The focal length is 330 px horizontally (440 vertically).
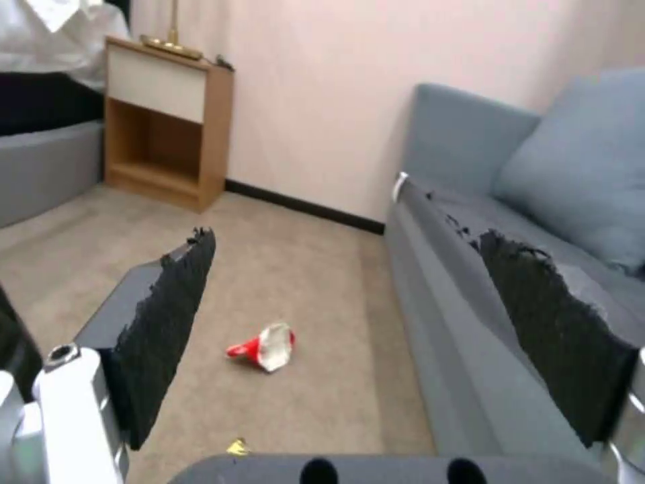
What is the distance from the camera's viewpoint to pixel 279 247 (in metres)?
1.273

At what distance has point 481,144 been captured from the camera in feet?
4.555

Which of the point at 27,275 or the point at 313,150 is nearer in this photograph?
the point at 27,275

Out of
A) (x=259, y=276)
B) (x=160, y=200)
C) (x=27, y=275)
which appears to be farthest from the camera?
(x=160, y=200)

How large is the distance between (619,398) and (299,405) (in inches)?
26.22

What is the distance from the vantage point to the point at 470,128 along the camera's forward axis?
1388mm

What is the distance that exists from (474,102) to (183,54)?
1.197 meters

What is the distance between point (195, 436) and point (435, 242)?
2.037 ft

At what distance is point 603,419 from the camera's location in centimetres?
7.7

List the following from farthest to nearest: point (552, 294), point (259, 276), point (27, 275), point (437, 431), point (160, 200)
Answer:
1. point (160, 200)
2. point (259, 276)
3. point (27, 275)
4. point (437, 431)
5. point (552, 294)

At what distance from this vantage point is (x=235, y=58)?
1.503 m

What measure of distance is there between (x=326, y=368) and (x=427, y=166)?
910mm

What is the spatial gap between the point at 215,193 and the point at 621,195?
56.15 inches

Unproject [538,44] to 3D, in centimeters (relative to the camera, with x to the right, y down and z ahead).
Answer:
(94.3, -65.3, 142.7)

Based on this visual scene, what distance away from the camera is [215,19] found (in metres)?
1.462

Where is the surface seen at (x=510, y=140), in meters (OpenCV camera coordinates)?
(0.787, -0.322, 1.373)

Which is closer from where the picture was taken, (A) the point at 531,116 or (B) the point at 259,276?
(B) the point at 259,276

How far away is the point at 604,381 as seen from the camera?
0.075 m

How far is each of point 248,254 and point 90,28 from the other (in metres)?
0.875

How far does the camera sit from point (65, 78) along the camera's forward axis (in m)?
1.114

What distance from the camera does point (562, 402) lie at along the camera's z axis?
89 mm

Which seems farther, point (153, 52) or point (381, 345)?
point (153, 52)

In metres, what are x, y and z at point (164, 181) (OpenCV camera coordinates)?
(-0.665, -0.192, 1.357)
